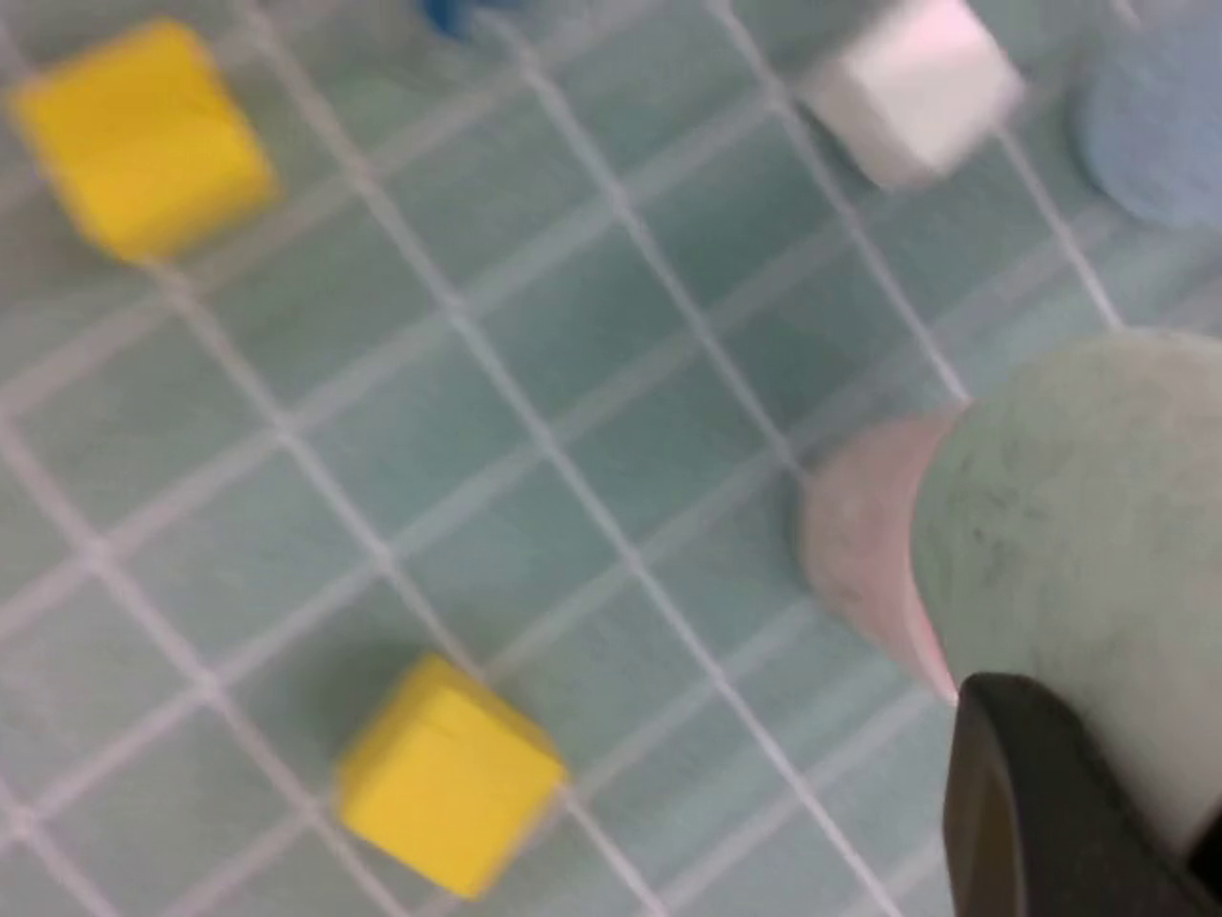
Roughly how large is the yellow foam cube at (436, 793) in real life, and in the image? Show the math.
Actual span ≈ 4.1 cm
Edge pixels: (393, 855), (502, 701)
Span in pixels = √((502 - 393)² + (855 - 701)²) = 189 px
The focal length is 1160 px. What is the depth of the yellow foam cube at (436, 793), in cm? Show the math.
Depth = focal length · actual span / span in pixels = 1160 · 4.1 / 189 = 25.2 cm
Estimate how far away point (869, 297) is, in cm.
32.7
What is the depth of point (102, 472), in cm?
27.6
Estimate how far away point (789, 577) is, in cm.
32.1
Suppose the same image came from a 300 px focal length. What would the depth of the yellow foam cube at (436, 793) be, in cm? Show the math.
Depth = focal length · actual span / span in pixels = 300 · 4.1 / 189 = 6.5 cm
